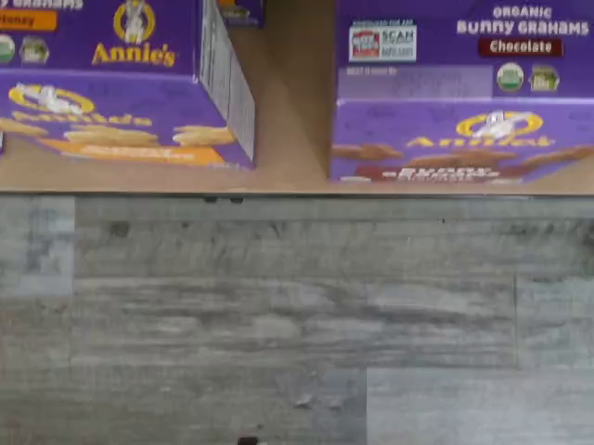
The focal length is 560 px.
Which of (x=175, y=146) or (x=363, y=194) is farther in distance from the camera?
(x=363, y=194)

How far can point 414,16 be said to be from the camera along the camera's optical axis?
0.21 meters

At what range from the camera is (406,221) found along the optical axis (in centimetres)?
47.5

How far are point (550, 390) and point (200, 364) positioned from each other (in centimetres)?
29.1

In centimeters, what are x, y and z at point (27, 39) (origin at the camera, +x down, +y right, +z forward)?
(-7.4, -10.6, 21.4)

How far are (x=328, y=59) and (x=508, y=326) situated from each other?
261 mm

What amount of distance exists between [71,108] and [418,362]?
1.101 feet

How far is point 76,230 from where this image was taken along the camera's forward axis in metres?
0.48

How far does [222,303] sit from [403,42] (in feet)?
1.03

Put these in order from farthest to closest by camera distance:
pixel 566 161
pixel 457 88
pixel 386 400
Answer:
1. pixel 386 400
2. pixel 566 161
3. pixel 457 88

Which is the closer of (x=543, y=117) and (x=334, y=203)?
(x=543, y=117)

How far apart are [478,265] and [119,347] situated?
310mm

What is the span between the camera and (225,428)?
18.43 inches

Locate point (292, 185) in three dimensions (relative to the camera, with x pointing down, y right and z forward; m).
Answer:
(-0.035, -0.009, 0.412)

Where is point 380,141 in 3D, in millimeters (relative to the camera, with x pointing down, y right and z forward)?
(-44, 36, 269)

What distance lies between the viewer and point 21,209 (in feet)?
1.58

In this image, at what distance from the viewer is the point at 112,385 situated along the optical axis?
47.2 centimetres

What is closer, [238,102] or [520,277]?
[238,102]

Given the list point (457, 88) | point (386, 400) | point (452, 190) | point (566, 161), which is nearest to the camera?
point (457, 88)

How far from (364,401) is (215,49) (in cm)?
32.5

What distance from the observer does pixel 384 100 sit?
21.0 cm

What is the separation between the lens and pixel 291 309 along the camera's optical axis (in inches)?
18.62

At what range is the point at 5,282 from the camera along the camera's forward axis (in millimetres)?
479
